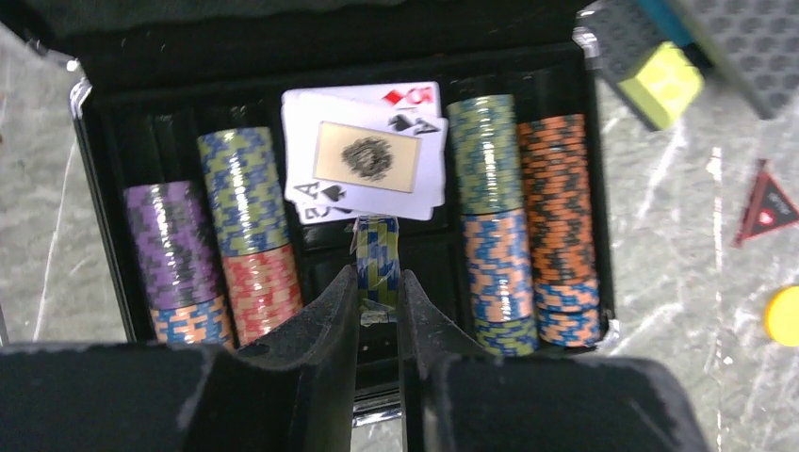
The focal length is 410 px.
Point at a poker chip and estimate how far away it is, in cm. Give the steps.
Location: (239, 167)
Edge pixels: (232, 129), (256, 252)
Apparent span = sqrt((256 - 232)^2 + (252 - 129)^2) = 125 px
True span ≈ 6.6 cm
Distance = focal length * true span / apparent span = 410 * 6.6 / 125 = 21.6 cm
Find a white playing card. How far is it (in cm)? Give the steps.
Location: (342, 131)
Edge pixels: (286, 145), (442, 165)
Apparent span = sqrt((442 - 286)^2 + (165 - 145)^2) = 157 px
True span ≈ 9.3 cm
Distance = focal length * true span / apparent span = 410 * 9.3 / 157 = 24.3 cm
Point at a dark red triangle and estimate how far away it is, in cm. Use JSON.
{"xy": [770, 212], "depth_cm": 32.1}
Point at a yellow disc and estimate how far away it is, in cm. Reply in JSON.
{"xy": [777, 308], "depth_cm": 32.9}
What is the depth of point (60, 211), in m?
0.246
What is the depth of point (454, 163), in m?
0.252
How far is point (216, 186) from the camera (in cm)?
21.6
